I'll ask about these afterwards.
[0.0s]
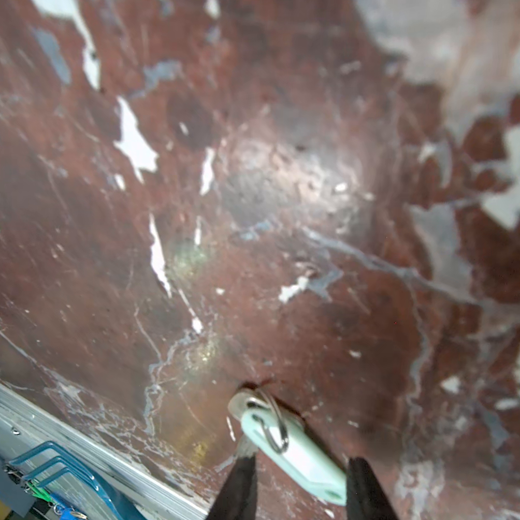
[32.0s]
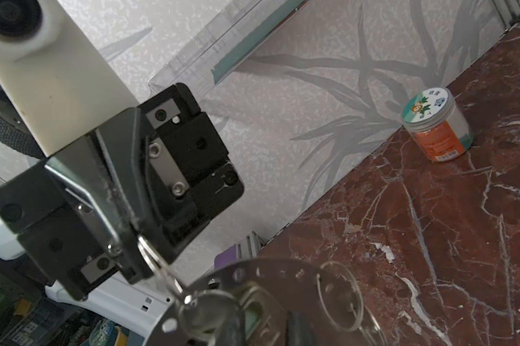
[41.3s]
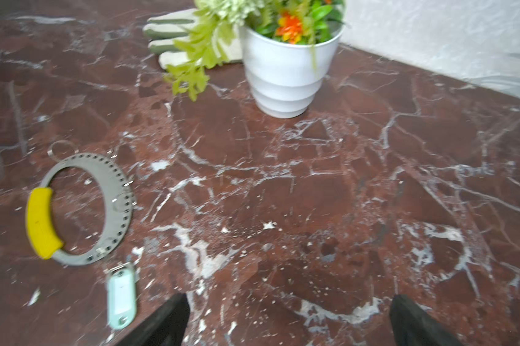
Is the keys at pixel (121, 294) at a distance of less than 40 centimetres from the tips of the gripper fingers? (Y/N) Y
